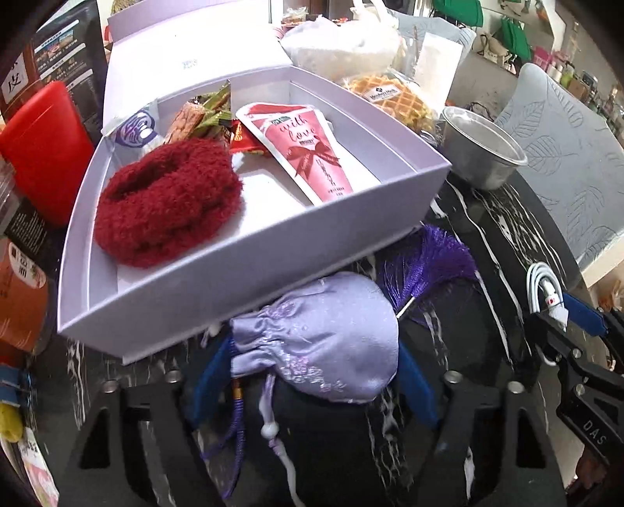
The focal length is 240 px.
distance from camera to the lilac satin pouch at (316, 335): 9 cm.
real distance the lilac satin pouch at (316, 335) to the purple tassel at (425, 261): 9 cm.
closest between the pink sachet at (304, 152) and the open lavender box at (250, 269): The open lavender box.
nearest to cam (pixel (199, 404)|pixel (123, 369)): Pixel (199, 404).
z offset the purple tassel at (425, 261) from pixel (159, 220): 4 cm.
